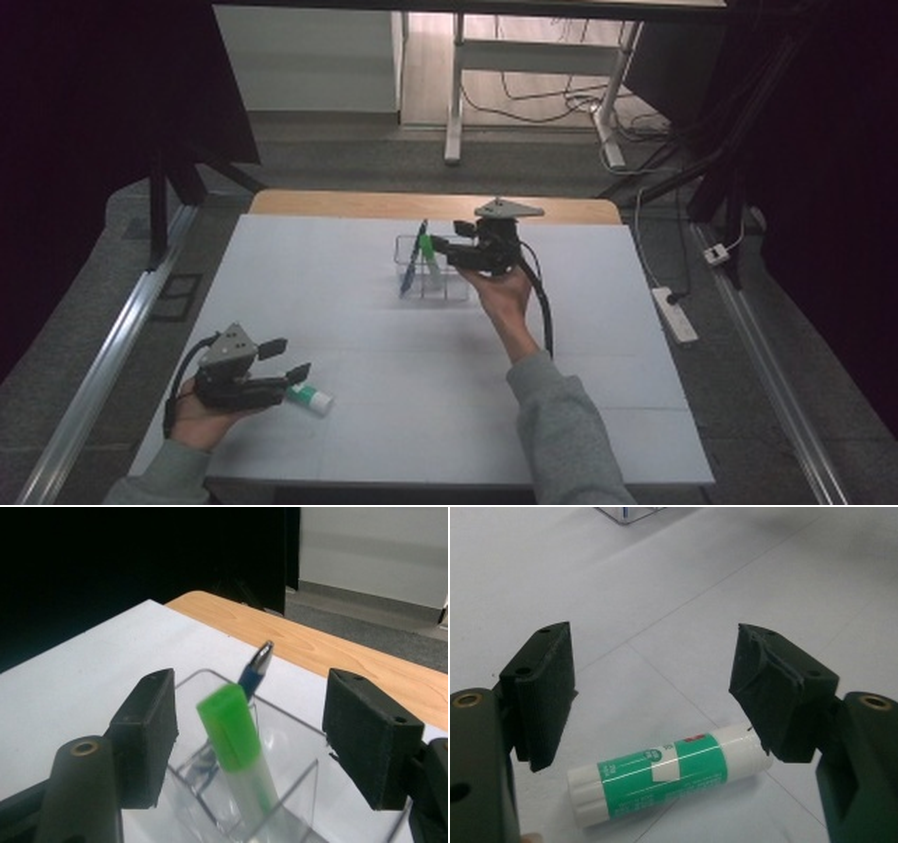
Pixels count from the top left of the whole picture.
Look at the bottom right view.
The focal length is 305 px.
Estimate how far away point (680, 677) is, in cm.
19.3
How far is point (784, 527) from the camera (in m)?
0.297
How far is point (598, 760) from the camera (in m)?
0.161
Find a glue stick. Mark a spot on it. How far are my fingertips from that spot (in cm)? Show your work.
Where the fingertips would meet: pixel (646, 661), depth ≈ 10.8 cm
Glue stick: pixel (670, 770), depth ≈ 13.5 cm
Ahead = object depth − fingertip depth = 13.5 − 10.8 = 2.7 cm
Right of the fingertips ≈ 1.2 cm
Down from the fingertips ≈ 4.7 cm
Straight-line distance = √(ahead² + right² + down²) = √(2.7² + 1.2² + 4.7²) = 5.6 cm
